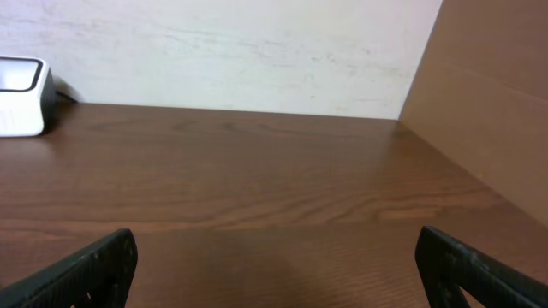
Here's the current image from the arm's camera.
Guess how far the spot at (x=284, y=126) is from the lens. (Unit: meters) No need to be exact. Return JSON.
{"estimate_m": 0.57}
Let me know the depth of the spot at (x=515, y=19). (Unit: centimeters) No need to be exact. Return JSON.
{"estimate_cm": 45}
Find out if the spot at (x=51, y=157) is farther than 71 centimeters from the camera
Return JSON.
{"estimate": false}
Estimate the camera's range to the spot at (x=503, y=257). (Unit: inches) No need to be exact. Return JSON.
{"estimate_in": 13}
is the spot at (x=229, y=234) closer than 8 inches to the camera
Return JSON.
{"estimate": false}
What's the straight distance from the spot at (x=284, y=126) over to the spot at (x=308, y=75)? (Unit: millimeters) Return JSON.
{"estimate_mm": 125}
